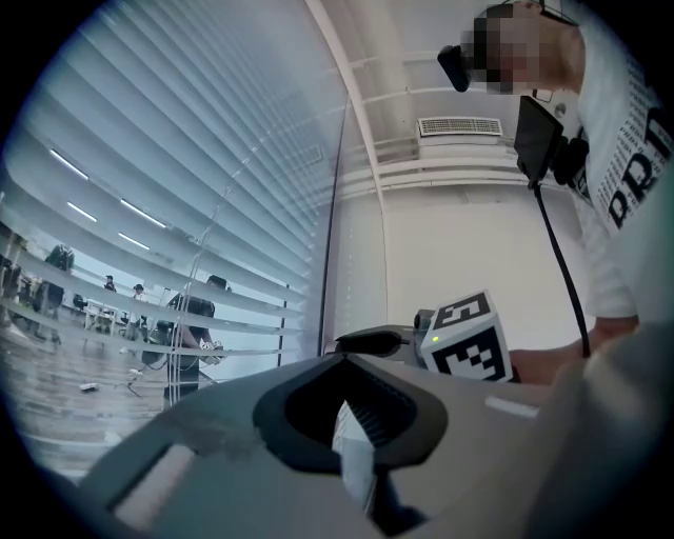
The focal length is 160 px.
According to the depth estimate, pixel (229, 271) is 121 millimeters from the camera.
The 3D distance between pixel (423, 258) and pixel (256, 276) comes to 1606 millimeters.
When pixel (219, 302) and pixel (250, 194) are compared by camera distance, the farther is pixel (250, 194).
